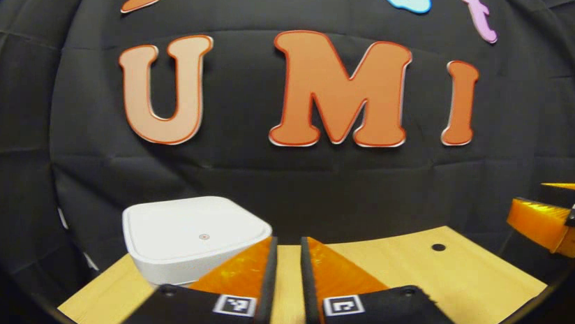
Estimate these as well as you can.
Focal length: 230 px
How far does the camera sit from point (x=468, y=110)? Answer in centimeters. 52.0 centimeters
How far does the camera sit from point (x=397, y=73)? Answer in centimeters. 48.4 centimeters
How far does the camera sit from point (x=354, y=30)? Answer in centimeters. 46.9 centimeters
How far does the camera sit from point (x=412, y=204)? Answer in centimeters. 62.5 centimeters
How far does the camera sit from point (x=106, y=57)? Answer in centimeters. 46.6 centimeters
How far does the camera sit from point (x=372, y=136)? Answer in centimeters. 53.1 centimeters
